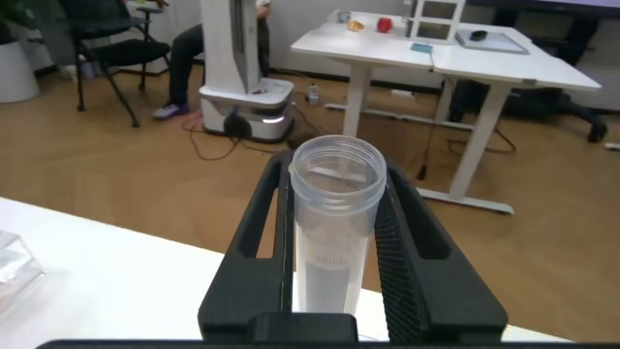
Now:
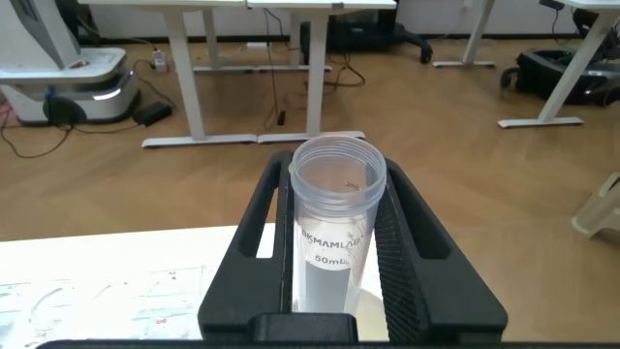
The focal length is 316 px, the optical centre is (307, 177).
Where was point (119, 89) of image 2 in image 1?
[283, 117]
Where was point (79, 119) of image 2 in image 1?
[246, 135]
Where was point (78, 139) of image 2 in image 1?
[242, 151]
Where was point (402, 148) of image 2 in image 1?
[558, 237]
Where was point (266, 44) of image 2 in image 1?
[411, 93]
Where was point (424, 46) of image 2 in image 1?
[597, 122]
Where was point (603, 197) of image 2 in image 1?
out of view
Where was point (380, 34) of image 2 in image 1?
[541, 102]
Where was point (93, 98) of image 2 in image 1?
[262, 121]
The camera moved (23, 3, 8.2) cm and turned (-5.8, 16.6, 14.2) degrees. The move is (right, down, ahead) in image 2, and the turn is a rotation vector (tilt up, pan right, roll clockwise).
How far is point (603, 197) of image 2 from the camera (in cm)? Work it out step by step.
In image 1: out of view, so can't triangulate
Depth: about 126.3 cm
